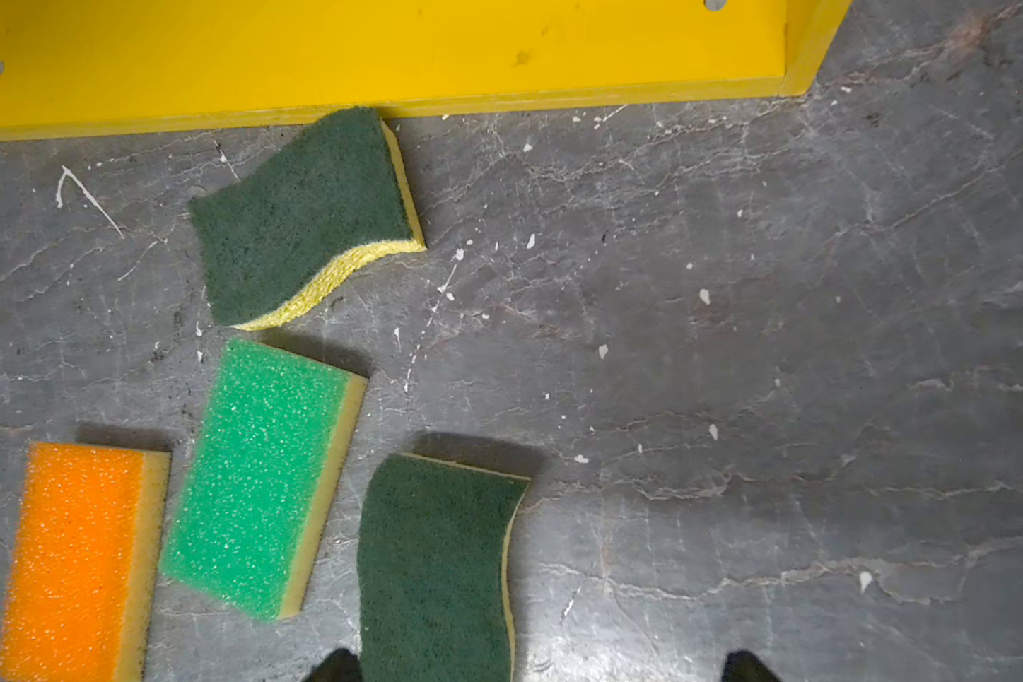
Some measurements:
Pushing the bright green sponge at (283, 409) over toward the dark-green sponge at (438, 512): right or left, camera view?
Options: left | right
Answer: right
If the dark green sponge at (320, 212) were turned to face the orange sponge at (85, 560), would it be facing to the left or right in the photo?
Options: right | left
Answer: left
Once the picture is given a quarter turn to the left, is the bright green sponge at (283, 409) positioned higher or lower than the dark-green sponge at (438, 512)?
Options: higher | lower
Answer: lower
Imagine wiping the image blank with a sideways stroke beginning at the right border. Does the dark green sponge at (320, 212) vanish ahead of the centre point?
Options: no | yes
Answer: no
